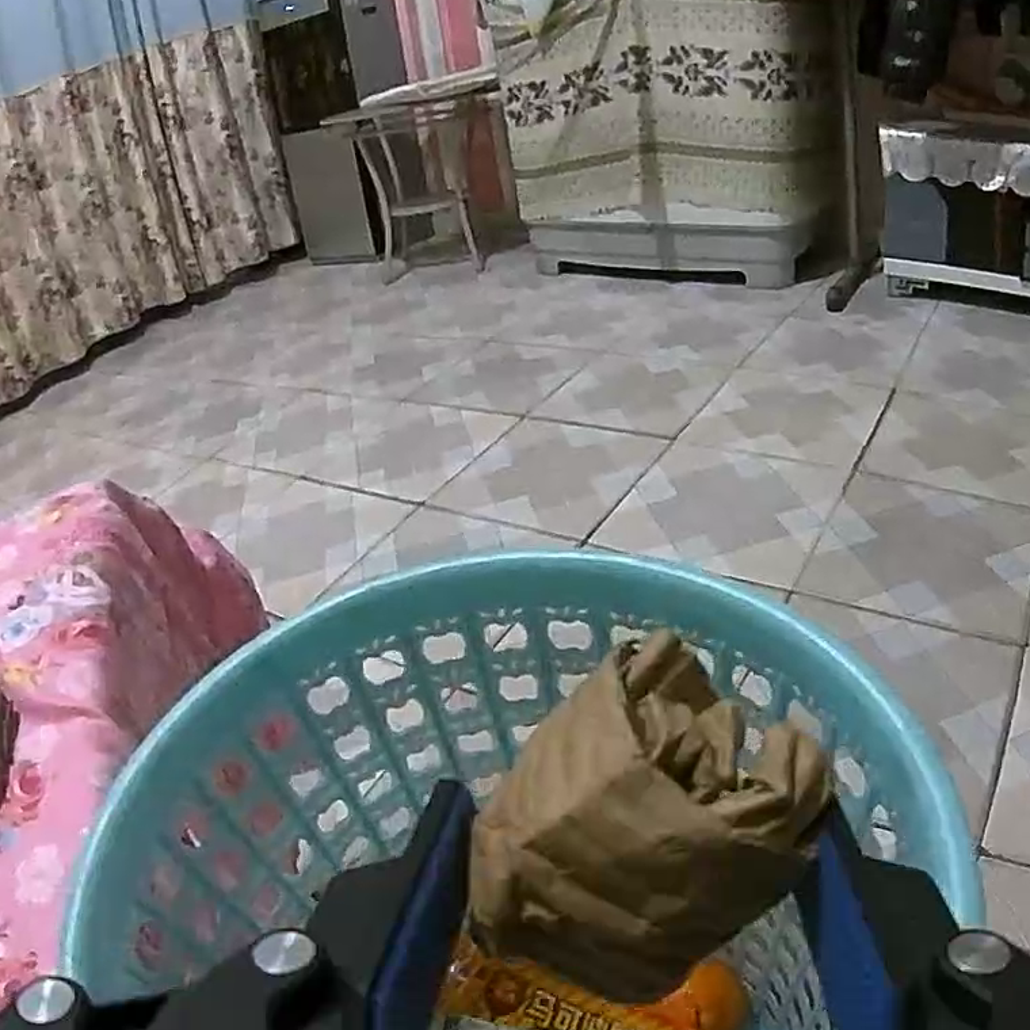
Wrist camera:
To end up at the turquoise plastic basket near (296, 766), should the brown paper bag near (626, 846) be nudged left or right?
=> left
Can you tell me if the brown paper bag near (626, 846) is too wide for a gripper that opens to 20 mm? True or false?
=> true
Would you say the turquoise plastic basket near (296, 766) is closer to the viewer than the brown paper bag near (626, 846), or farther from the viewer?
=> farther
